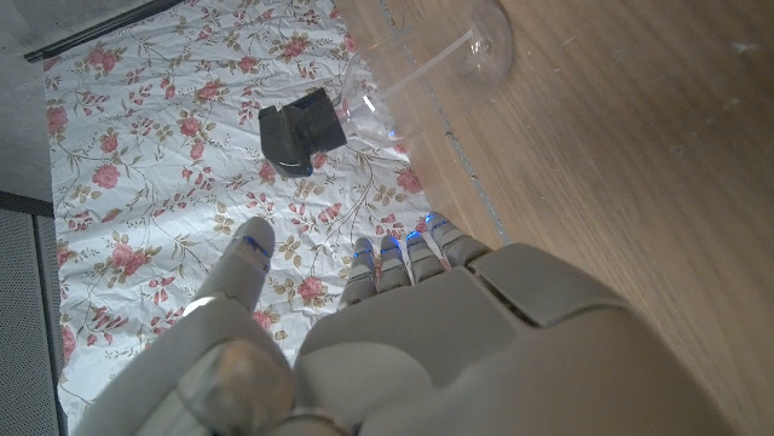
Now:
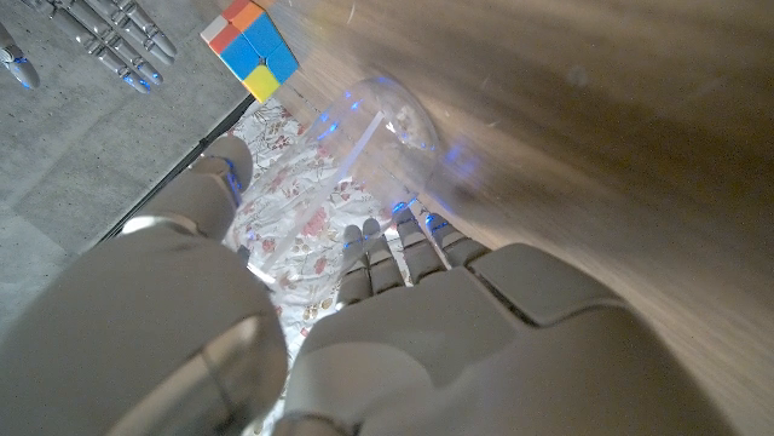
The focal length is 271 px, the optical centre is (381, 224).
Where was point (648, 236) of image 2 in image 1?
[606, 160]
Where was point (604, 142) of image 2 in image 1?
[613, 97]
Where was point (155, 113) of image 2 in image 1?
out of view
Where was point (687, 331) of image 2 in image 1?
[596, 226]
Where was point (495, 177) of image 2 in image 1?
[536, 110]
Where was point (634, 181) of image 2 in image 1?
[615, 124]
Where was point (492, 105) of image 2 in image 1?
[565, 57]
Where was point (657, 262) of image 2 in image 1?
[602, 178]
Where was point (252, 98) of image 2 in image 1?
out of view
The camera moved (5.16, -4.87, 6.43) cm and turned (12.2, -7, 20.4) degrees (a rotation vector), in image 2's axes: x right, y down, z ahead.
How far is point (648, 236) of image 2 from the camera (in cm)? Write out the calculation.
Same point in image 1: (606, 160)
Lens distortion: small
Corrected for the turn = (606, 160) rotated by (-12.2, 7, -20.4) degrees = (622, 131)
Shift in y = 131 - 236 = -105 px
Pixels from centre = 131 - 224 = -93 px
Depth = (focal length × move down - pixels from centre × move ahead) / shift = (271 × (-4.87) - (-93) × 6.43) / (-105) = (-1319.77 - (-597.99)) / (-105) = -721.78 / (-105) = 6.9 cm
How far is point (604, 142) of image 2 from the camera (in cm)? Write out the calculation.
Same point in image 1: (613, 97)
Lens distortion: small, but non-square pixels can throw off triangulation
Depth ≈ 6.5 cm
